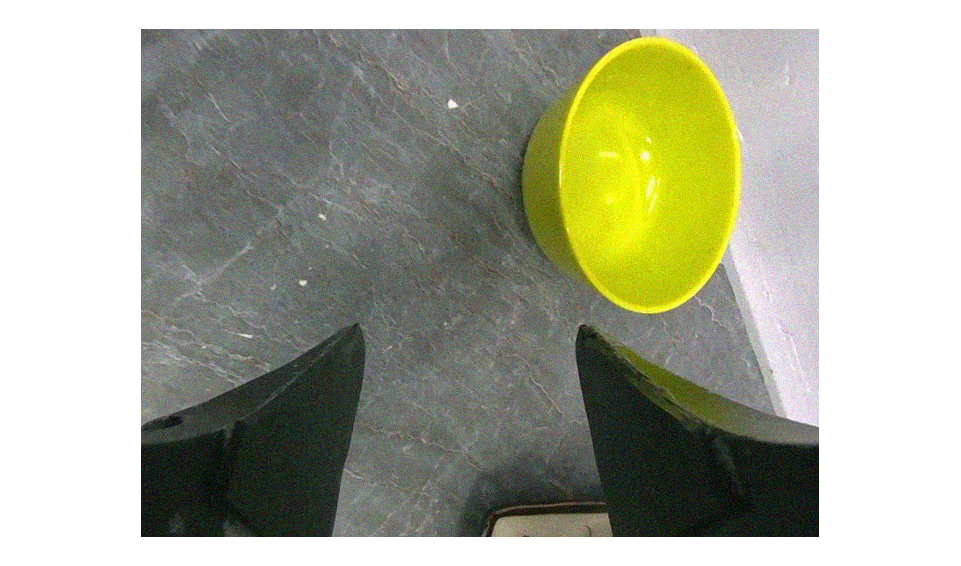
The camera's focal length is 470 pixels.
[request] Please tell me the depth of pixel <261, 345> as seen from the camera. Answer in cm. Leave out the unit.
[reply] 17.0
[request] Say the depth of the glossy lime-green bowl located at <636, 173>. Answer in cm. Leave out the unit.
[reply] 24.5
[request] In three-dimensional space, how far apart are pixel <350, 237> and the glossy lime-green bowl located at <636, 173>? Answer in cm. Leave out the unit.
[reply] 15.2
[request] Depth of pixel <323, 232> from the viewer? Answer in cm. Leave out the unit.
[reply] 17.8
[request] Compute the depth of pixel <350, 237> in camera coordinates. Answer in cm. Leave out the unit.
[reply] 18.3
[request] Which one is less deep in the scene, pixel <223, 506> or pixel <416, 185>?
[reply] pixel <223, 506>
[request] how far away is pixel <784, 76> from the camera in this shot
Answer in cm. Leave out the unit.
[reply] 24.6
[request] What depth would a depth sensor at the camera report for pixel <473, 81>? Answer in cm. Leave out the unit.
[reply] 20.3
